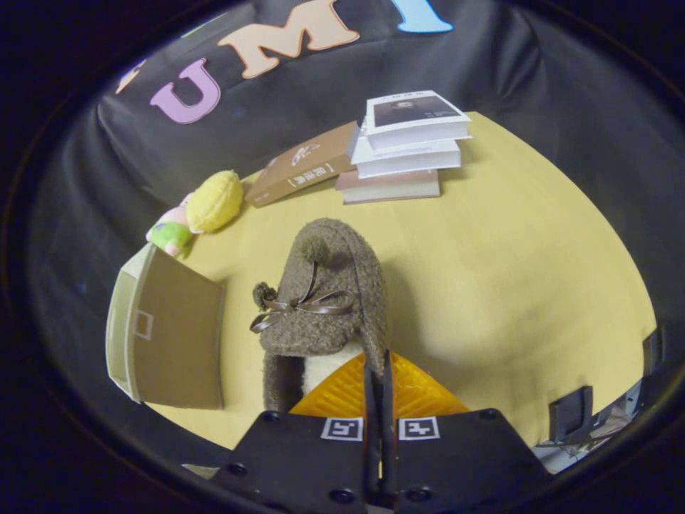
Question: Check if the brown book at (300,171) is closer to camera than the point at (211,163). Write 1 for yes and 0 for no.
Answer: 1

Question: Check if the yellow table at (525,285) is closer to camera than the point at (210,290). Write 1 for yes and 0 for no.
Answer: 1

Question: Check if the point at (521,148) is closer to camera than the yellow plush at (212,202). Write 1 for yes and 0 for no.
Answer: 1

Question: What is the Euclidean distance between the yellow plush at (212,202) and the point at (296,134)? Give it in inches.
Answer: 16 inches.

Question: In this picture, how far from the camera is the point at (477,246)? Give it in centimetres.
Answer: 27 centimetres.

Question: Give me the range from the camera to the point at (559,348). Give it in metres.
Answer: 0.16 metres.

